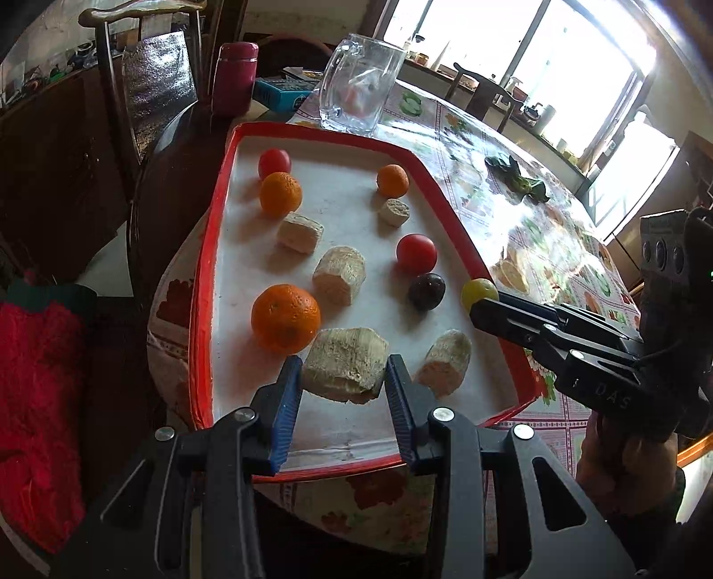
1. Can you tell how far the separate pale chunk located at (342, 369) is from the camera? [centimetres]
roughly 10.0 centimetres
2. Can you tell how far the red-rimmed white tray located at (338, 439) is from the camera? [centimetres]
roughly 13.0 centimetres
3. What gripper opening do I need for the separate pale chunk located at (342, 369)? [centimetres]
roughly 3.2 centimetres
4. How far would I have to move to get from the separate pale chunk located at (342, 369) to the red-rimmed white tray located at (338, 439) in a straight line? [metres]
roughly 0.057 metres
